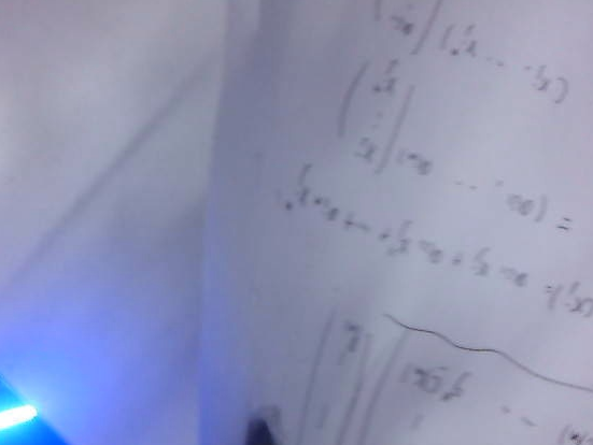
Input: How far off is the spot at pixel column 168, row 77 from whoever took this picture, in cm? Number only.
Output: 17.4
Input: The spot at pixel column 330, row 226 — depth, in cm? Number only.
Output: 16.6
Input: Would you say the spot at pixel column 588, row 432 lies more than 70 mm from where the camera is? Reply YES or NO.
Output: YES
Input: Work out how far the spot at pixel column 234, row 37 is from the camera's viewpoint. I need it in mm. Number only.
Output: 173
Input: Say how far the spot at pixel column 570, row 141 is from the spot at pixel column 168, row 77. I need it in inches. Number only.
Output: 5.4
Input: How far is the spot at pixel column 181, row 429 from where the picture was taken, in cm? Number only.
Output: 16.4
